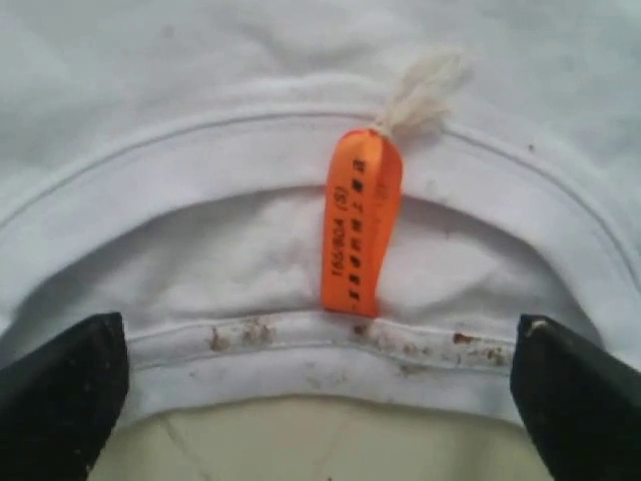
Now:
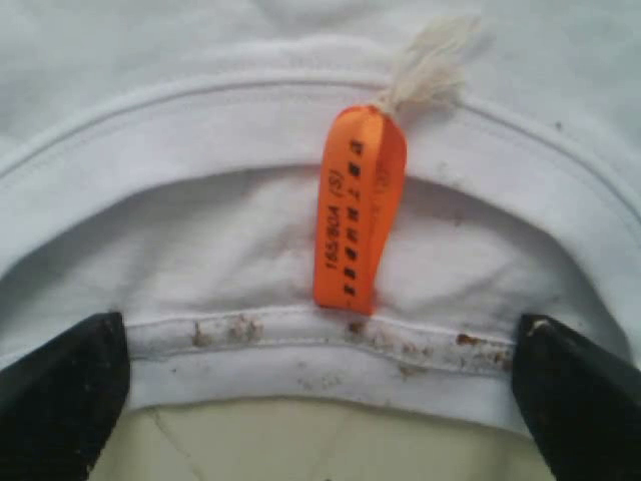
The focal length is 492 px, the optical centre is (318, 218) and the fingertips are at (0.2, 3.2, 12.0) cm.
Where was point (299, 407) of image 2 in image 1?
[305, 406]
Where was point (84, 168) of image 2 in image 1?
[111, 194]
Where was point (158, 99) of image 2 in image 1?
[177, 132]
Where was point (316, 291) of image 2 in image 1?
[324, 296]
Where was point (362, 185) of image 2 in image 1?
[364, 199]
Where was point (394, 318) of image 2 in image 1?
[396, 321]
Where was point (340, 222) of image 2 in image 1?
[345, 233]
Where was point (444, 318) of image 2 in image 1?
[441, 320]
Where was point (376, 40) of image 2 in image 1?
[372, 76]
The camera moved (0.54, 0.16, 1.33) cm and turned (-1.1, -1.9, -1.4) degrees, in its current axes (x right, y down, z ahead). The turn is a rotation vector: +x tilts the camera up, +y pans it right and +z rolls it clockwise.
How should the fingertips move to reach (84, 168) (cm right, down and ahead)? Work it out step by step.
Same point in image 1: (111, 194)
Lens distortion: small
With the camera's turn undone = (111, 194) rotated by (1.1, 1.9, 1.4) degrees = (130, 180)
Disparity in x = 130 − 84 = 46 px
Pixels from centre = 130 − 318 = -188 px
Depth = (focal length × move right − pixels from centre × move ahead) / disparity = (492 × 0.54 − (-188) × 1.33) / 46 = (265.68 − (-250.04)) / 46 = 515.72 / 46 = 11.2 cm
Right of the camera = (x − centre x) × depth / focal length = (84 − 318) × 11.2 / 492 = -5.3 cm
Down from the camera = (y − centre y) × depth / focal length = (168 − 218) × 11.2 / 492 = -1.1 cm
From the fingertips = (right, down, depth) − fingertips = (-5.3, -1.1, 11.2) − (0.2, 3.2, 12.0) = (-5.5, -4.3, -0.8) cm
Would closing now pinch that exact spot? no
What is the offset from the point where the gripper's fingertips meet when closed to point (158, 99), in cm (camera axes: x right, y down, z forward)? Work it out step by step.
Same point in image 1: (177, 132)
Lens distortion: small
With the camera's turn undone = (177, 132) rotated by (1.1, 1.9, 1.4) degrees = (196, 120)
Disparity in x = 196 − 158 = 38 px
Pixels from centre = 196 − 318 = -122 px
Depth = (focal length × move right − pixels from centre × move ahead) / disparity = (492 × 0.54 − (-122) × 1.33) / 38 = (265.68 − (-162.26)) / 38 = 427.94 / 38 = 11.3 cm
Right of the camera = (x − centre x) × depth / focal length = (158 − 318) × 11.3 / 492 = -3.7 cm
Down from the camera = (y − centre y) × depth / focal length = (99 − 218) × 11.3 / 492 = -2.7 cm
From the fingertips = (right, down, depth) − fingertips = (-3.7, -2.7, 11.3) − (0.2, 3.2, 12.0) = (-3.9, -5.9, -0.7) cm
Would closing now pinch that exact spot? no
